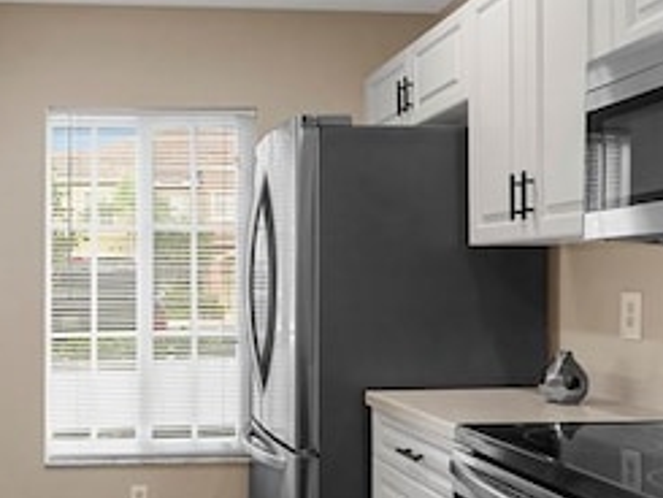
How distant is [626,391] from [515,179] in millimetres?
692

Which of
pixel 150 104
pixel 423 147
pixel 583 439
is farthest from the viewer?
pixel 150 104

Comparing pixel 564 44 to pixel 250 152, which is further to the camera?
pixel 250 152

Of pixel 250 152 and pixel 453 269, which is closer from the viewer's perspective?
pixel 453 269

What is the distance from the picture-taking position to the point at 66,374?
3428mm

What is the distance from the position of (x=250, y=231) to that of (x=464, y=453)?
1.50 metres

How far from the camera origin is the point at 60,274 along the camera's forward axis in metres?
3.45

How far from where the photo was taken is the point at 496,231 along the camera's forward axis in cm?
268

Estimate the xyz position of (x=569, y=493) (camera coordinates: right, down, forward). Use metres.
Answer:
(0.40, 0.44, 1.55)

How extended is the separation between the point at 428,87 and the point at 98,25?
4.70 ft

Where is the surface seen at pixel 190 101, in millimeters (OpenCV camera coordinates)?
(-624, -640, 3592)

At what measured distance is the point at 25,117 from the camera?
3.39 m

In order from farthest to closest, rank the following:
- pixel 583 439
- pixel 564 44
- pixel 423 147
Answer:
1. pixel 423 147
2. pixel 564 44
3. pixel 583 439

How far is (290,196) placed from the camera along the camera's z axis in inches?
111

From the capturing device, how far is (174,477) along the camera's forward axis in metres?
3.48

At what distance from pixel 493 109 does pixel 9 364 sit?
6.99 feet

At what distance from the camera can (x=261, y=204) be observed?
309cm

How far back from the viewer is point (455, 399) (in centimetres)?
259

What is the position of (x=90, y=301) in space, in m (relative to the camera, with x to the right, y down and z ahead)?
(-1.06, 0.23, 3.48)

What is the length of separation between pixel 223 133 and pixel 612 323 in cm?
180

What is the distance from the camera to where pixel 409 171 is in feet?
9.34

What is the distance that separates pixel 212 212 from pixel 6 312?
1.01m

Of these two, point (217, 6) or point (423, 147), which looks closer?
point (423, 147)
